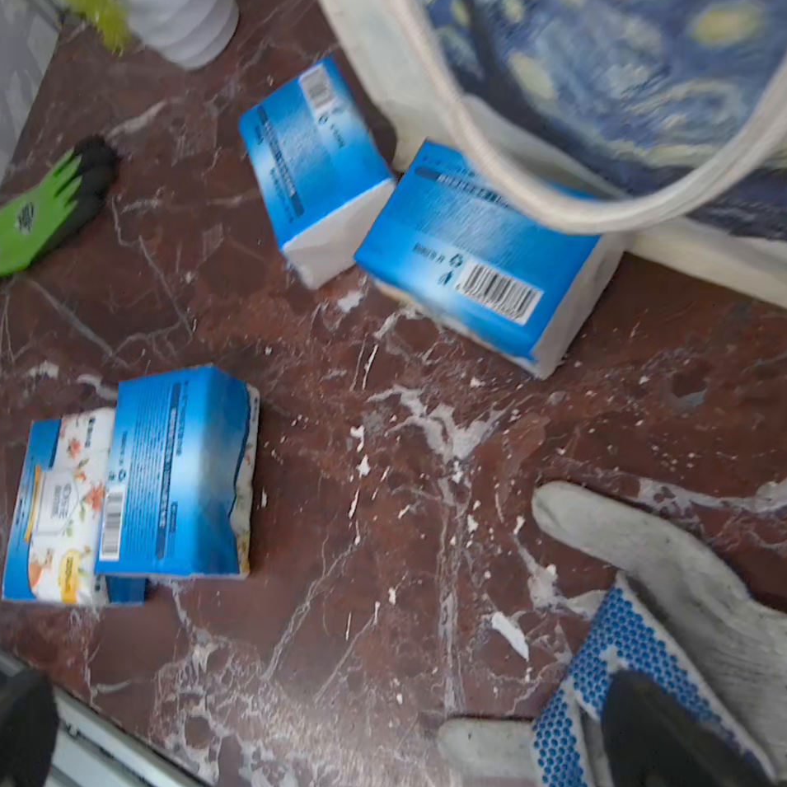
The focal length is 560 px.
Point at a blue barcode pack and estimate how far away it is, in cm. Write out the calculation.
Position in the image: (323, 175)
Opposite edges: (264, 202), (374, 145)
Apparent span = sqrt((374 - 264)**2 + (202 - 145)**2) = 124 px
Real span ~ 8.7 cm
Distance from the camera = focal length * real span / apparent span = 560 * 8.7 / 124 = 39.3 cm
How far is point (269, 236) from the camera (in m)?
0.496
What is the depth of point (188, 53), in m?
0.588
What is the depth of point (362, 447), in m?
0.401
